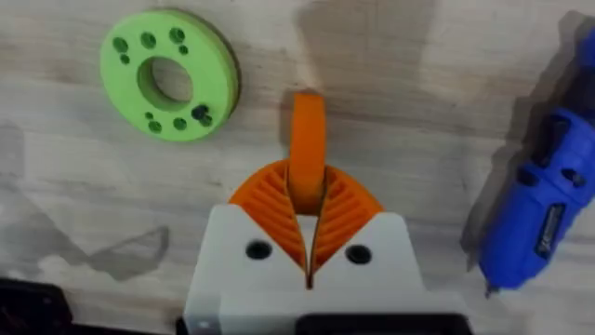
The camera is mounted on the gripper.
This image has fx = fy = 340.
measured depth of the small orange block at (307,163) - 19.1cm.
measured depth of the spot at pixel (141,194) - 30.0cm.
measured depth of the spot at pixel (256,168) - 27.8cm.
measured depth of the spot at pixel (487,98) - 23.5cm.
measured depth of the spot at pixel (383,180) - 27.5cm.
